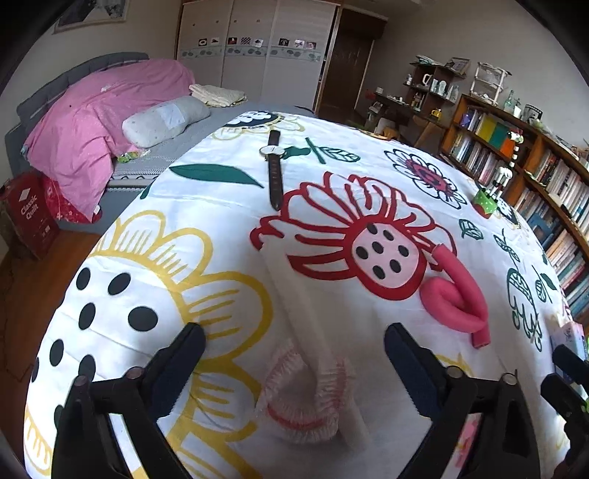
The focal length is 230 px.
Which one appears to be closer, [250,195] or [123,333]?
[123,333]

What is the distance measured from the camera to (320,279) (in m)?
0.149

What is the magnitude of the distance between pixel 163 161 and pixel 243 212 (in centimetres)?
95.0

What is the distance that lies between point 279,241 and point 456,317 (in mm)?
141

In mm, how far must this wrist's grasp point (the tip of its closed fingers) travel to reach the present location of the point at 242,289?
37

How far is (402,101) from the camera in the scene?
190.8 centimetres

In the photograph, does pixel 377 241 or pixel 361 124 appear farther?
pixel 361 124

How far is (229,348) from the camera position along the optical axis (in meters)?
0.111

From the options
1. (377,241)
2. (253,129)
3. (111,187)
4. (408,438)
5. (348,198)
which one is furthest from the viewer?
(111,187)

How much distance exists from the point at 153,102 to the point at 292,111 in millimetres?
1167

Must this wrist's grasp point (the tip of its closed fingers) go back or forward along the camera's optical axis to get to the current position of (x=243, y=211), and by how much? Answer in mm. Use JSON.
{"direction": "forward", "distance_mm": 47}

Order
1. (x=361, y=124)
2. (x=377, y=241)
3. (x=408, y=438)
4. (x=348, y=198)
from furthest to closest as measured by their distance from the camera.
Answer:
1. (x=361, y=124)
2. (x=348, y=198)
3. (x=377, y=241)
4. (x=408, y=438)

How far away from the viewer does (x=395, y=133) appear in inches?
85.03

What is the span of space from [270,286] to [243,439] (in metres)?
0.091

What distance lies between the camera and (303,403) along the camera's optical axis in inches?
3.84

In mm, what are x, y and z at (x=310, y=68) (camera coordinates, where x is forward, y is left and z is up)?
(2360, -199, 2689)

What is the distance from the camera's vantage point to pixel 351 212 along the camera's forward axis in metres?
0.199

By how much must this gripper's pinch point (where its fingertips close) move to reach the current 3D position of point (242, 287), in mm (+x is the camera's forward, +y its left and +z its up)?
(5, 33, 18)

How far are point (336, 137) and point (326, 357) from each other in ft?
1.098

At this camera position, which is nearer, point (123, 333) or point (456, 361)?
point (123, 333)

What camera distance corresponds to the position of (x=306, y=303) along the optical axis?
0.136m

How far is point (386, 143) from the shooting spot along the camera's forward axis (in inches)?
14.41

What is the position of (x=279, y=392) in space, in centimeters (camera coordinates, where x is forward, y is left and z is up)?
(10.0, 0.9, -6.7)

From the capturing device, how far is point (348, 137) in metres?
0.340

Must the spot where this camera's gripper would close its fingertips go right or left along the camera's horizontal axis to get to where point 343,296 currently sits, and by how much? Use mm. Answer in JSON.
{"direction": "right", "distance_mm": 30}

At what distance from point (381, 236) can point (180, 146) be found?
114.3 centimetres

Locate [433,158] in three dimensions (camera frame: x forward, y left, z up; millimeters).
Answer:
(380, -289, 213)
